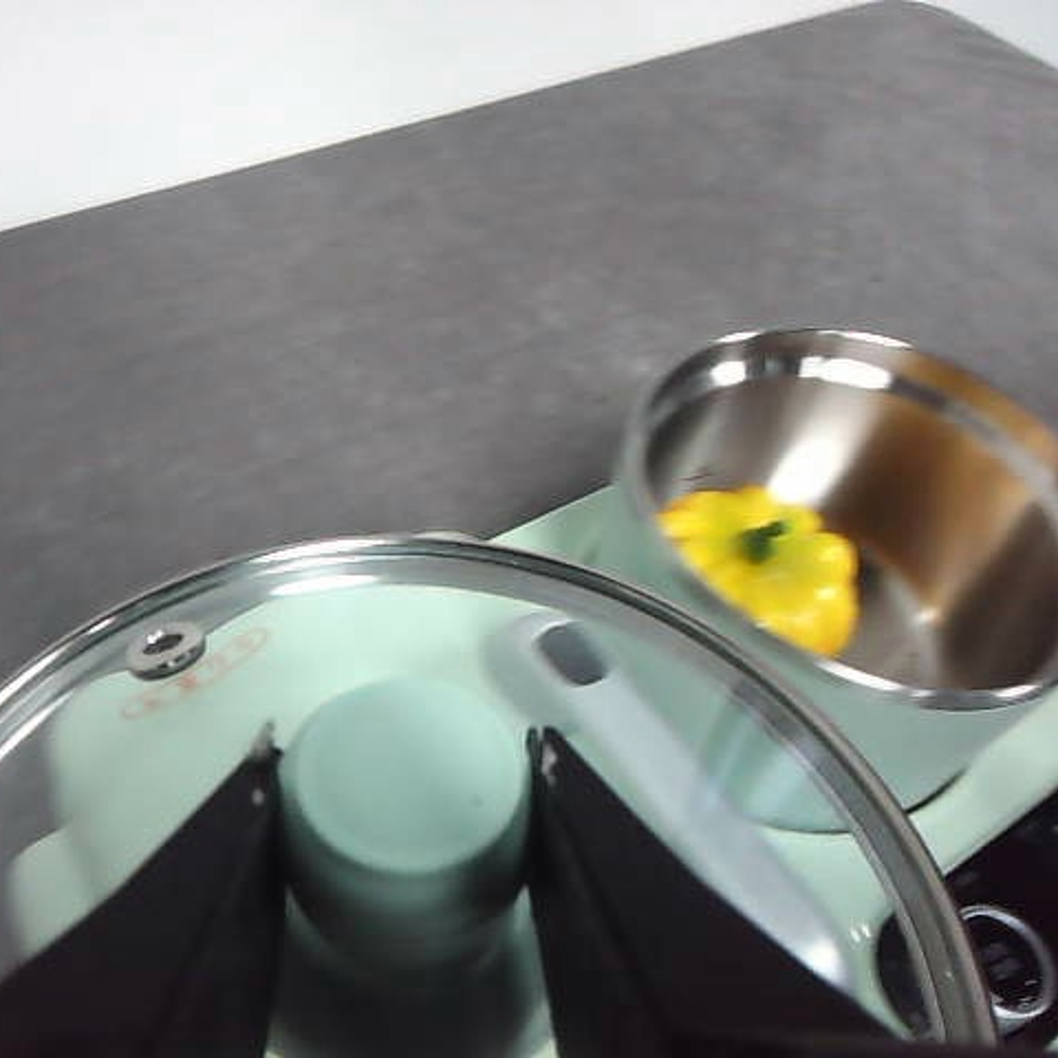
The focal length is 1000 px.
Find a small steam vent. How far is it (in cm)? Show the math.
Location: (166, 649)
Opposite edges: (126, 668), (203, 635)
Span in pixels = sqrt((203 - 126)^2 + (668 - 635)^2) = 84 px
True span ≈ 1.4 cm
Depth = focal length * true span / span in pixels = 1000 * 1.4 / 84 = 16.7 cm
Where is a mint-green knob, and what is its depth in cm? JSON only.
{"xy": [406, 796], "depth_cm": 10.7}
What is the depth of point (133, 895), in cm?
8.5
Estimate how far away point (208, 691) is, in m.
0.171
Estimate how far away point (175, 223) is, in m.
0.629
